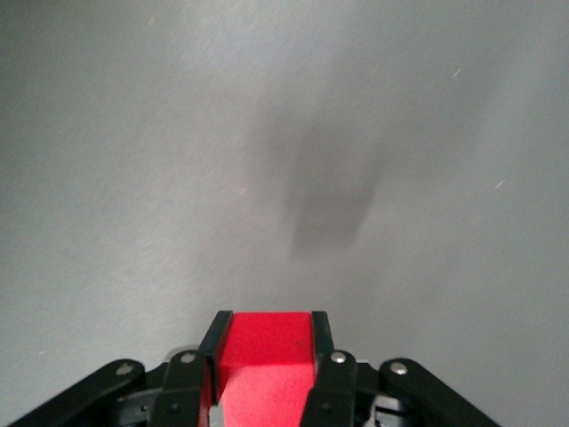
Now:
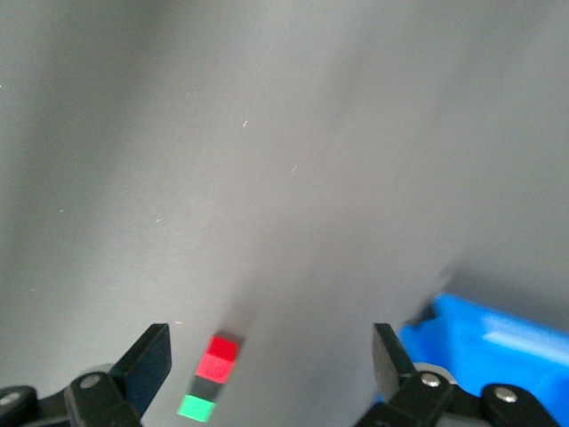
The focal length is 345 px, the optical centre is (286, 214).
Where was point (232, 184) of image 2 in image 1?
out of view
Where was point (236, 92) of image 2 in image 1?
[114, 344]
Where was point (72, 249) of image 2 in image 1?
out of view
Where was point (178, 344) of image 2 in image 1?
out of view
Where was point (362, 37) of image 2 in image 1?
[289, 255]
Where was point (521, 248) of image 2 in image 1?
out of view
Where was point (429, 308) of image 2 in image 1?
out of view
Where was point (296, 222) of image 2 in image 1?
out of view
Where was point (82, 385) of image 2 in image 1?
on the gripper
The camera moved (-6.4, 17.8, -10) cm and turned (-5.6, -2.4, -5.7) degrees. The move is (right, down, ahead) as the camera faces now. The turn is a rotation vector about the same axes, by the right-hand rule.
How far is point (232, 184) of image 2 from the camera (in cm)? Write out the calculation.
Match in image 1: out of view, so can't triangulate
Depth by eye ≈ 37.7 cm
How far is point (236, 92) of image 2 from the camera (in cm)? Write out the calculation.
Match in image 1: (114, 344)
Lens distortion: small
Corrected for the turn = (114, 344) rotated by (5.6, 2.4, 5.7) degrees = (126, 289)
Parallax in y = 289 − 92 = 197 px
Pixels from centre = 289 − 214 = 75 px
Depth = (focal length × move down − pixels from centre × move ahead) ÷ parallax = (345 × 17.8 − 75 × (-10)) ÷ 197 = (6141 − (-750)) ÷ 197 = 6891 ÷ 197 = 35.0 cm
